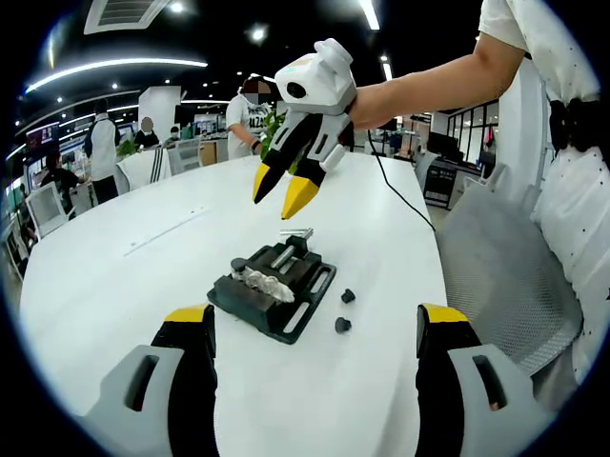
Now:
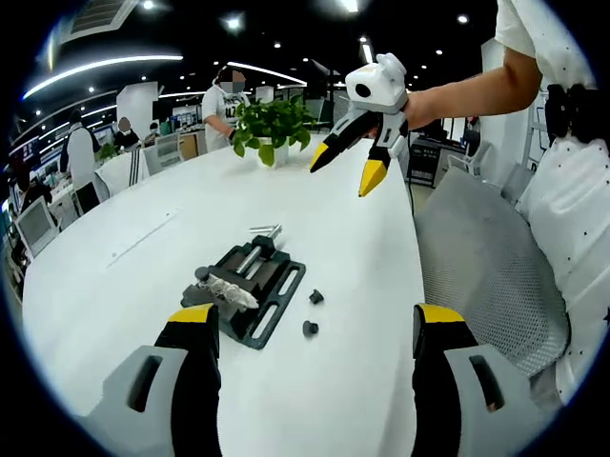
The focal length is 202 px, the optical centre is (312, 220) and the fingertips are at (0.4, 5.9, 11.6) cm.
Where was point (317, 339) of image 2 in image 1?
[350, 336]
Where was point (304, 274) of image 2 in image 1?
[335, 275]
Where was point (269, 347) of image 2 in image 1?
[300, 341]
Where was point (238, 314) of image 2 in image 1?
[274, 307]
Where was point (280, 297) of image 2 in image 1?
[312, 295]
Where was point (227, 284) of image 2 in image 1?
[263, 276]
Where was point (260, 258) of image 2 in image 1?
[292, 257]
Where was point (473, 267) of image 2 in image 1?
[490, 273]
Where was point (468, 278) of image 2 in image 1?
[486, 283]
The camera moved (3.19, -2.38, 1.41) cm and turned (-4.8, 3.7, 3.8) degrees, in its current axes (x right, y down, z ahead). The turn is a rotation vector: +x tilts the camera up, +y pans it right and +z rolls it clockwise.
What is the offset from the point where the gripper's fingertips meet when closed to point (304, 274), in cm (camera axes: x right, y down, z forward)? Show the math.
Same point in image 1: (335, 275)
Lens distortion: small
Corrected for the turn = (335, 275) rotated by (4.8, -3.7, -3.8) degrees = (325, 256)
Disparity in x = 325 - 304 = 21 px
Pixels from centre = 325 - 312 = 13 px
Depth = (focal length * move right - pixels from centre * move ahead) / disparity = (202 * 3.19 - 13 * 1.41) / 21 = (644.38 - 18.33) / 21 = 626.05 / 21 = 29.8 cm
Right of the camera ~ -1.3 cm
Down from the camera ~ 8.3 cm
Offset = (right, down, depth) - fingertips = (-1.3, 8.3, 29.8) - (0.4, 5.9, 11.6) = (-1.7, 2.4, 18.2) cm
If I closed now, would that point be between the fingertips? no
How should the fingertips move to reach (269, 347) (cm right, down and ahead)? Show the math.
Same point in image 1: (300, 341)
Lens distortion: too large to triangulate
Estimated depth ~ 19.2 cm
Right of the camera ~ -5.0 cm
Down from the camera ~ 14.4 cm
Offset = (right, down, depth) - fingertips = (-5.0, 14.4, 19.2) - (0.4, 5.9, 11.6) = (-5.4, 8.5, 7.6) cm
If I closed now, would that point be between the fingertips? no
